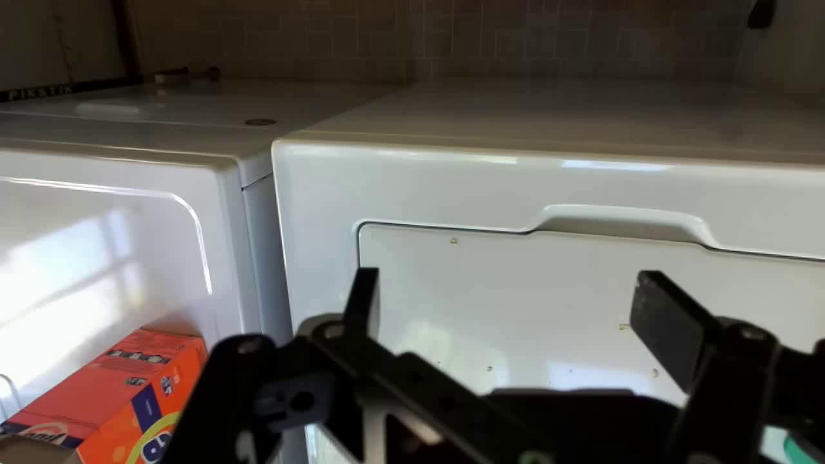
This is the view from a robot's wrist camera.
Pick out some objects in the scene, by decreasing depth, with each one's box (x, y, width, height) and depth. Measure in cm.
- white washing machine: [0, 81, 393, 339]; 54.8 cm
- orange detergent box: [0, 329, 207, 135]; 48.5 cm
- white washing machine: [273, 82, 552, 323]; 45.0 cm

